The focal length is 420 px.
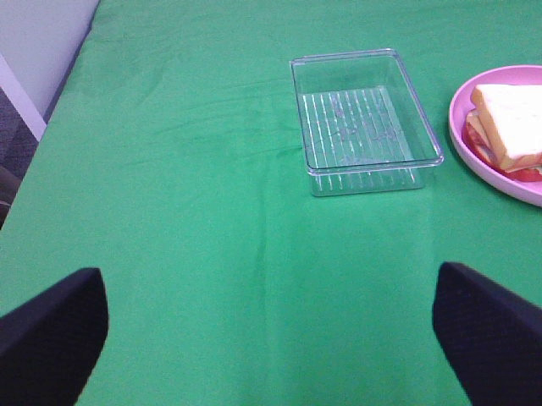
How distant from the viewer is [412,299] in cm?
36.8

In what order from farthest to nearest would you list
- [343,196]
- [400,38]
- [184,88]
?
1. [400,38]
2. [184,88]
3. [343,196]

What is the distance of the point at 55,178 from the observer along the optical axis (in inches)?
18.98

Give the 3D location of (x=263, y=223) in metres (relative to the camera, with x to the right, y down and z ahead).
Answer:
(-0.006, 0.040, 0.427)

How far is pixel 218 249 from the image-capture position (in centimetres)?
41.0

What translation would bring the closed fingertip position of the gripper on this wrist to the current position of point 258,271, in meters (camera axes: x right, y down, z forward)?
(-0.010, 0.050, 0.272)

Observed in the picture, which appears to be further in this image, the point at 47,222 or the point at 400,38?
the point at 400,38

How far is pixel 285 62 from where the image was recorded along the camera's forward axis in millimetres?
599

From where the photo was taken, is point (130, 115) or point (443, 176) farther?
point (130, 115)

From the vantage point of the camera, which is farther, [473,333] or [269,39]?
[269,39]

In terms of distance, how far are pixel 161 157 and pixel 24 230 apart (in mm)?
160

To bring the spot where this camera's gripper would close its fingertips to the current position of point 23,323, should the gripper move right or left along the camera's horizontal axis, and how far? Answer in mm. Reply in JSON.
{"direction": "left", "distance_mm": 50}

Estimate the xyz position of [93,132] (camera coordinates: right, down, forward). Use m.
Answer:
(-0.220, -0.066, 0.528)

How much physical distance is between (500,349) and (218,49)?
601mm

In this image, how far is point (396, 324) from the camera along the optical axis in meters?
0.355

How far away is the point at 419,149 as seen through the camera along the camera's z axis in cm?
45.2

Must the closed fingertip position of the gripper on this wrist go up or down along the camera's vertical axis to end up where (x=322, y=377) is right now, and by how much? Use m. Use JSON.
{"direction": "down", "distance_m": 0.121}

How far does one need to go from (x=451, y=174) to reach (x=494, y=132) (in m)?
0.059

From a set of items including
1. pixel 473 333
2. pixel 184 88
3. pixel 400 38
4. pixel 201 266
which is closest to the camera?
pixel 473 333

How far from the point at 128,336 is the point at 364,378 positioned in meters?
0.200

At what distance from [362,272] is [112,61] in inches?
18.81

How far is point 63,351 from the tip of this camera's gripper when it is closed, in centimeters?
5.3

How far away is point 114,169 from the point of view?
1.596ft

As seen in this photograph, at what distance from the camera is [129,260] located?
409mm

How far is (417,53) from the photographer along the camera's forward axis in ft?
1.941

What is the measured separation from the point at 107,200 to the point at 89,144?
0.325 feet

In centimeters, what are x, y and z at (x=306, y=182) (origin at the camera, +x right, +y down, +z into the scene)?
(4.2, -0.2, 45.9)
